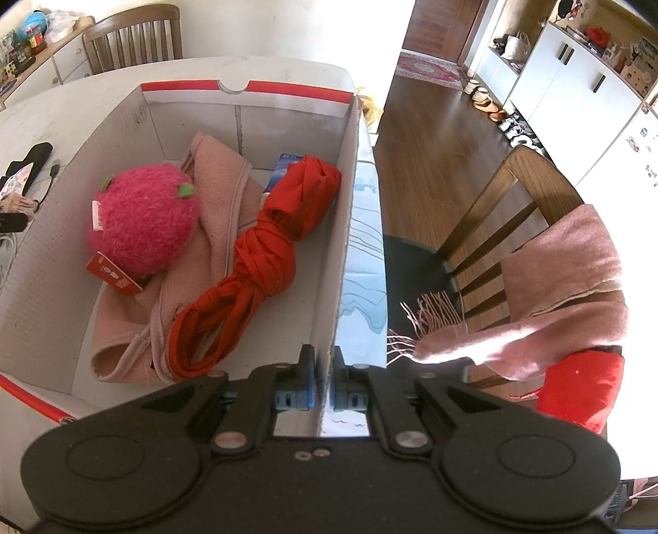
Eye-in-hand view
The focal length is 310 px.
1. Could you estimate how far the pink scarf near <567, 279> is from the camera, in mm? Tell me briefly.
337 mm or so.
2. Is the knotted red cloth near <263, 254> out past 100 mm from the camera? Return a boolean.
True
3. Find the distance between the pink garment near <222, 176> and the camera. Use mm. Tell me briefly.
Depth: 240 mm.
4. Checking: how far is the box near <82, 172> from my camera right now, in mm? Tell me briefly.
Around 173 mm.
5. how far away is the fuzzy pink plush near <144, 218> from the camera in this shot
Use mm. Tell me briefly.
Depth: 170 mm.
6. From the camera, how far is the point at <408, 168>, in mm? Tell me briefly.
Roughly 1434 mm from the viewpoint.
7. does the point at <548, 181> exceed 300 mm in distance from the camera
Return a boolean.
True
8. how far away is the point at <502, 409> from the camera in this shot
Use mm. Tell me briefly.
That's 64 mm.
